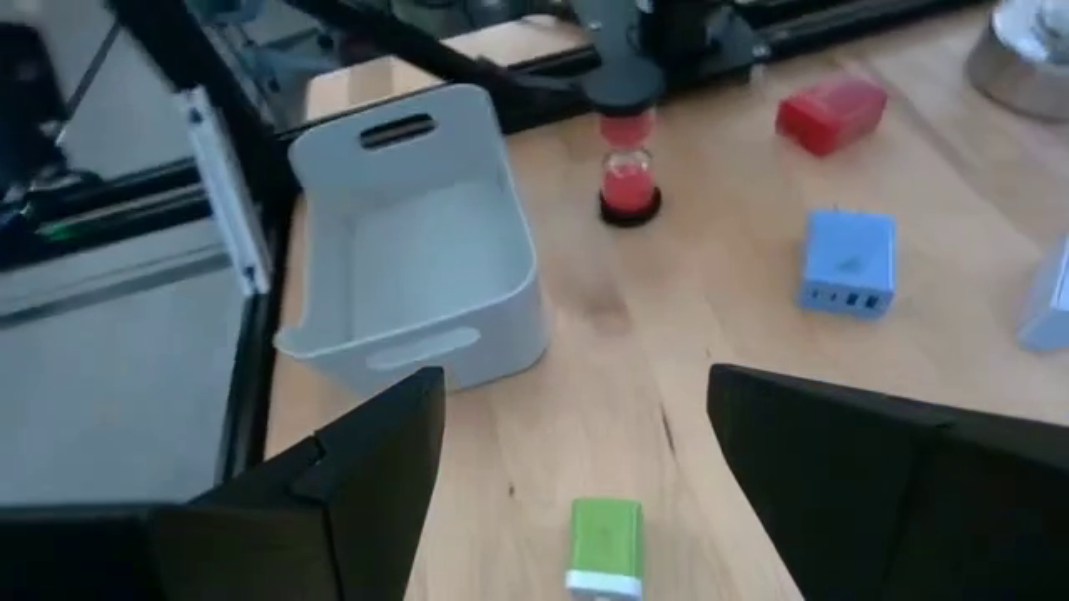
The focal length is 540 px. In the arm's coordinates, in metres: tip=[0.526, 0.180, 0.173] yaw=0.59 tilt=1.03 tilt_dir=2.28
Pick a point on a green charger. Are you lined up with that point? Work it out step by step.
Green charger: pixel (603, 543)
Going straight down, the gripper lands at: (632, 558)
Gap right in the image ≈ -0.011 m
Gap up in the image ≈ 0.006 m
Image right, in the arm's axes = (cos(yaw), sin(yaw)) = (cos(0.59), sin(0.59)) = (0.831, 0.556)
Image up, in the arm's axes = (-sin(yaw), cos(yaw)) = (-0.556, 0.831)
Move = gap right · image right + gap up · image up = -0.011 · (0.831, 0.556) + 0.006 · (-0.556, 0.831) = (-0.012, -0.001) m
Target = tip + move = (0.526, 0.180) + (-0.012, -0.001) = (0.514, 0.179) m
Distance to move = √((-0.012)² + (-0.001)²) = 0.012 m
Lined up (within 0.02 m)? 0.012 < 0.02, so yes
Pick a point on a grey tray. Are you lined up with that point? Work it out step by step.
Grey tray: pixel (420, 236)
Going straight down, the gripper lands at: (632, 558)
Gap right in the image ≈ -0.131 m
Gap up in the image ≈ 0.230 m
Image right, in the arm's axes = (cos(yaw), sin(yaw)) = (cos(0.59), sin(0.59)) = (0.831, 0.556)
Image up, in the arm's axes = (-sin(yaw), cos(yaw)) = (-0.556, 0.831)
Move = gap right · image right + gap up · image up = -0.131 · (0.831, 0.556) + 0.230 · (-0.556, 0.831) = (-0.237, 0.118) m
Target = tip + move = (0.526, 0.180) + (-0.237, 0.118) = (0.289, 0.298) m
Distance to move = √((-0.237)² + 0.118²) = 0.265 m
Lined up (within 0.02 m)? 0.265 ≥ 0.02, so no
